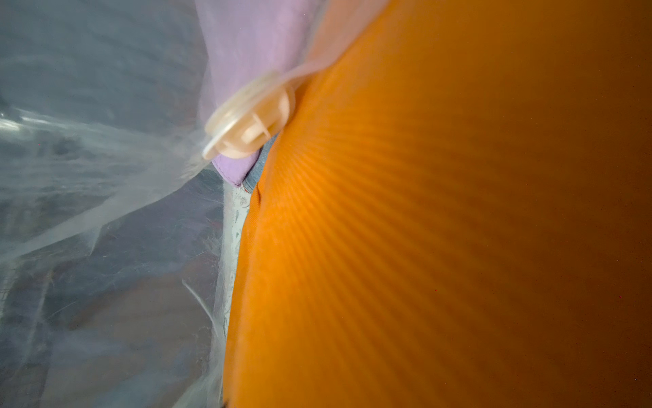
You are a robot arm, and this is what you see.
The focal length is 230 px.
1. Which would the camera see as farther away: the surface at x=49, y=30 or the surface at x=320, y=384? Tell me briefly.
I think the surface at x=49, y=30.
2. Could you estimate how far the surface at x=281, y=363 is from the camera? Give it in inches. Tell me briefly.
It's 2.7 inches away.
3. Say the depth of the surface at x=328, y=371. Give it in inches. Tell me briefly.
I'd say 2.2 inches.
